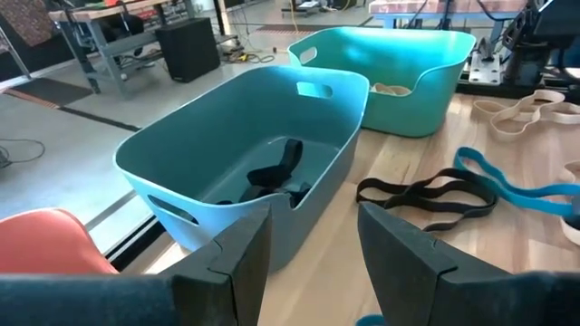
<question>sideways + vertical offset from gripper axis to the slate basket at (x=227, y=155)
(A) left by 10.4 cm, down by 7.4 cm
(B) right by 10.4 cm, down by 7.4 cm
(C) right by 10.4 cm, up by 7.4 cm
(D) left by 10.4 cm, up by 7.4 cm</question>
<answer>(A) left by 10.4 cm, down by 7.4 cm</answer>
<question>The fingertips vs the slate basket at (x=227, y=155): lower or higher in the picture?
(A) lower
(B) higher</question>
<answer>(A) lower</answer>
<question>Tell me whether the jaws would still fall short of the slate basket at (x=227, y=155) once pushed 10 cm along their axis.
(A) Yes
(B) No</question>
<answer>(A) Yes</answer>
